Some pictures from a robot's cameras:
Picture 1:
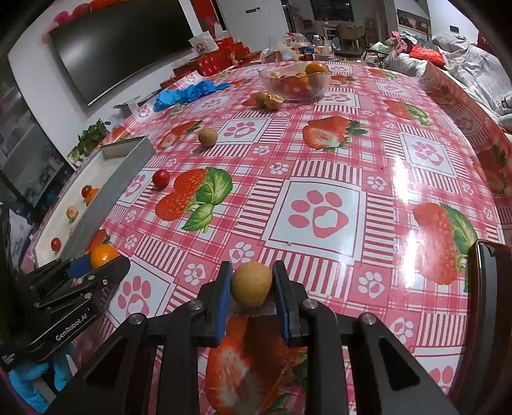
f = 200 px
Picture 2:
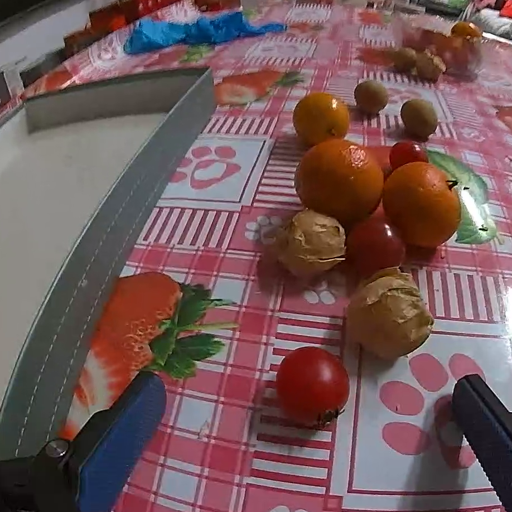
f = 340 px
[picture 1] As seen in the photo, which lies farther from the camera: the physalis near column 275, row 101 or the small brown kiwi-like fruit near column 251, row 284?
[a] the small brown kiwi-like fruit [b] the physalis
[b] the physalis
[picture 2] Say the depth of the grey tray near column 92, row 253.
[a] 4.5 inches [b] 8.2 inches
[a] 4.5 inches
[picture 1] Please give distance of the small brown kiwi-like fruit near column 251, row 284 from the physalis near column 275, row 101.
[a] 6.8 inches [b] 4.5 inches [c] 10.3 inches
[c] 10.3 inches
